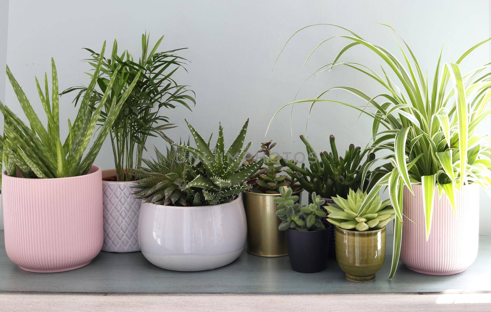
### Measure the white glossy ceramic bowl pot located at (192, 235) to the gold metal tin planter located at (264, 225), straight line. A rough figure will do. Reply in plain English.
approx 16 centimeters

### Confirm or deny: the spiky green succulent rosette located at (218, 169) is wider than 36 centimeters.
no

### Please check if the pink ribbed ceramic pot located at (443, 232)'s width goes beyond 34 centimeters.
no

### Does the gold metal tin planter located at (264, 225) measure less than 24 centimeters from side to side?
yes

### Let me know the length of the white pot with diamond pattern located at (120, 215). A rough figure will do. Reply in plain English.
16 centimeters.

